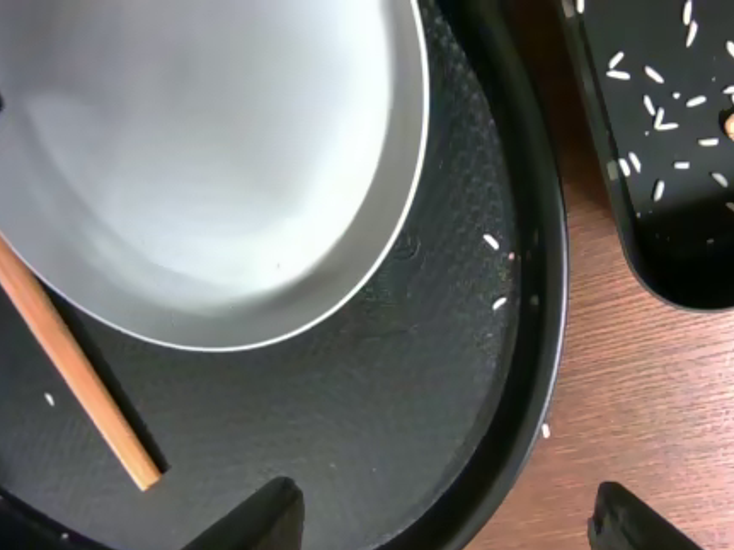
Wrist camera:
- the shallow black tray at pixel 385,409 ahead of fingertips along the approach axis: 4.9 inches.
- hand lateral shift for the shallow black tray at pixel 385,409: Left by 1.0 inches.
